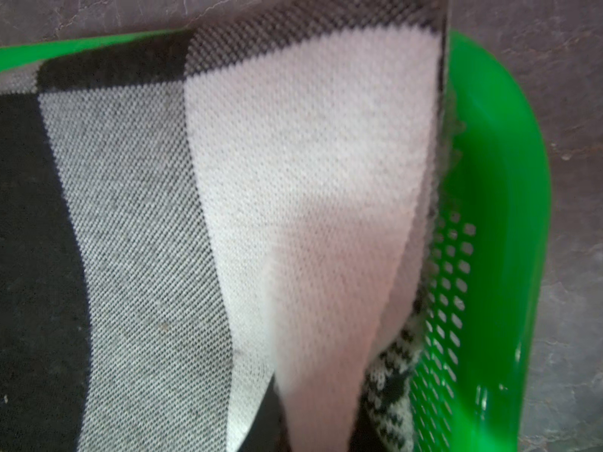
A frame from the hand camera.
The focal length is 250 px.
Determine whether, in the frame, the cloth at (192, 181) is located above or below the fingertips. Above
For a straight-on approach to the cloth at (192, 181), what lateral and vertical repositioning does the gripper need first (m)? 0.036 metres left, then 0.064 metres up
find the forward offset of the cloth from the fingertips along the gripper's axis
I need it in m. Approximately 0.010 metres
